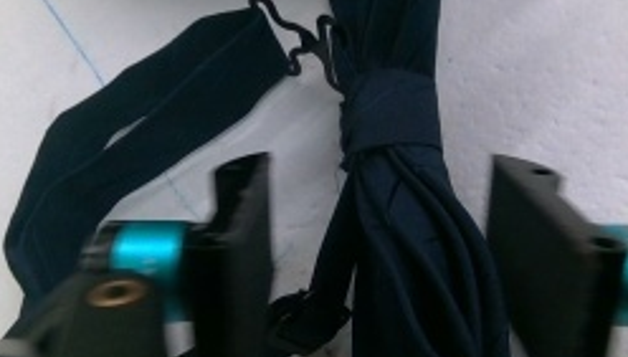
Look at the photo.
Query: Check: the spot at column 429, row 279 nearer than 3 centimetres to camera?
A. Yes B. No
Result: B
